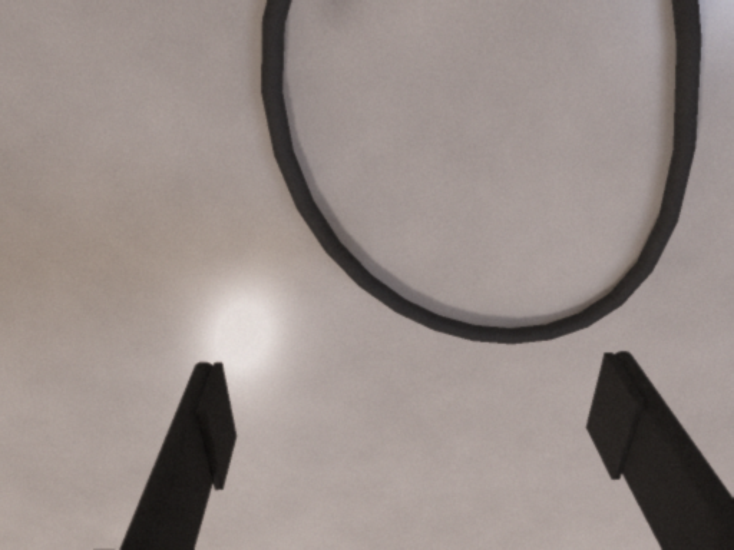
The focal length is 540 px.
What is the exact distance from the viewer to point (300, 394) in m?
0.234

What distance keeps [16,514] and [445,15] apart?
0.991 ft

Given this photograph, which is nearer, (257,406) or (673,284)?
(673,284)

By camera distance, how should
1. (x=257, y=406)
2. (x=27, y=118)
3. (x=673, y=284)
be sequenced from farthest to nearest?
(x=257, y=406)
(x=673, y=284)
(x=27, y=118)

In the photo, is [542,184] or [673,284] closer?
[542,184]

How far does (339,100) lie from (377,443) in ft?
0.513

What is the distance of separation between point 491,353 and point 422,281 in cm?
4.7

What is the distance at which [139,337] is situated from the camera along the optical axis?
0.706 ft

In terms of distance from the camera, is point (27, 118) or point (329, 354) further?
point (329, 354)

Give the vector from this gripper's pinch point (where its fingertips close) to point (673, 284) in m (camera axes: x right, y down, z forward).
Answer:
(0.108, -0.024, 0.086)

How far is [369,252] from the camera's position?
7.78 inches

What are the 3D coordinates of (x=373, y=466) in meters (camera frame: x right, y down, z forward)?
(0.003, 0.092, 0.259)

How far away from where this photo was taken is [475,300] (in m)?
0.210

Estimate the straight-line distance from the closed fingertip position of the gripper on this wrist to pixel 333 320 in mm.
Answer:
94

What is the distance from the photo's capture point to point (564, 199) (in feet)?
0.618

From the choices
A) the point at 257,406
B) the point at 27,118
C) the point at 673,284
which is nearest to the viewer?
the point at 27,118

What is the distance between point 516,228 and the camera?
0.636 ft

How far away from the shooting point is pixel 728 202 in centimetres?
19.1

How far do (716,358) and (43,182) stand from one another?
10.57 inches

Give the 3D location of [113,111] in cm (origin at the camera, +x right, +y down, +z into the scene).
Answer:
(-7.9, -5.1, 16.9)

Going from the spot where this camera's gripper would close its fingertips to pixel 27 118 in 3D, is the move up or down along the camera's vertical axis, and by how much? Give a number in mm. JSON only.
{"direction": "up", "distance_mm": 76}

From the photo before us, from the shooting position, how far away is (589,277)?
0.206 m

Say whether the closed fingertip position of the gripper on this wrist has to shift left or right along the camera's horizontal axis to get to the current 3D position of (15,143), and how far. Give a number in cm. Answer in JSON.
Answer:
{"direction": "left", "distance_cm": 12.3}

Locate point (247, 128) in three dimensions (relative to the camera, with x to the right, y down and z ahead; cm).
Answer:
(-3.8, -4.7, 17.3)

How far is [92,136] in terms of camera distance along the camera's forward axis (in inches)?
6.81

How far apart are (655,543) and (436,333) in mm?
198

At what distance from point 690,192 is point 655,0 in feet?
0.218
